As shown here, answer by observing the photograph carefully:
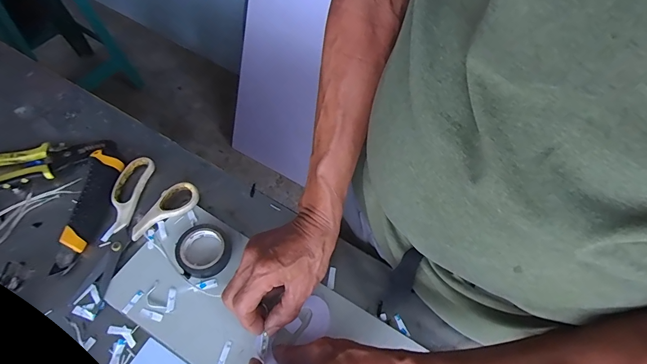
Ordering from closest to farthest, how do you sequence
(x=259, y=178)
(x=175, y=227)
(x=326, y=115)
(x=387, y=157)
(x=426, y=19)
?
(x=426, y=19), (x=387, y=157), (x=326, y=115), (x=175, y=227), (x=259, y=178)

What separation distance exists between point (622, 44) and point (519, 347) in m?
0.227

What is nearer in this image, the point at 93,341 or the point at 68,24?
the point at 93,341

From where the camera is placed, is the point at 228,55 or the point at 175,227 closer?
the point at 175,227

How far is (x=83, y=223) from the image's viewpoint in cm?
42.4

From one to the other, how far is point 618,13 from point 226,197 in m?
0.415

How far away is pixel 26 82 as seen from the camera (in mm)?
540

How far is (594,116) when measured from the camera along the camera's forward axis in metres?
0.197

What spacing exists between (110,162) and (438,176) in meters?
0.412

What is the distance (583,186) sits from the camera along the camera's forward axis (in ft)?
0.686

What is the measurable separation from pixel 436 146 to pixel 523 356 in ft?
0.561

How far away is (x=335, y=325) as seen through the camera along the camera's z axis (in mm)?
388

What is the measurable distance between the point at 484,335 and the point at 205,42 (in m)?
1.608

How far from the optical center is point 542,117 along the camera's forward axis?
212mm

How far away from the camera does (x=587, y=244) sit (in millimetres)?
203

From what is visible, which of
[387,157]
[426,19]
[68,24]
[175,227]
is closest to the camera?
[426,19]

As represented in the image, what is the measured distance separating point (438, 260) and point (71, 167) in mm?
461

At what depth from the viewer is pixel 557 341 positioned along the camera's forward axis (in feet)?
0.881

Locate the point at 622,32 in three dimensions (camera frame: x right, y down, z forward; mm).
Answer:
(121, -60, 146)

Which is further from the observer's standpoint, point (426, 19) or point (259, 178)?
point (259, 178)

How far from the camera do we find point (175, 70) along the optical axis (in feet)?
5.048

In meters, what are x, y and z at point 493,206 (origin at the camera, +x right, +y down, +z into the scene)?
(0.104, 0.015, 0.219)

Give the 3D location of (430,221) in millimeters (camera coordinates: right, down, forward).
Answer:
(80, 30, 267)
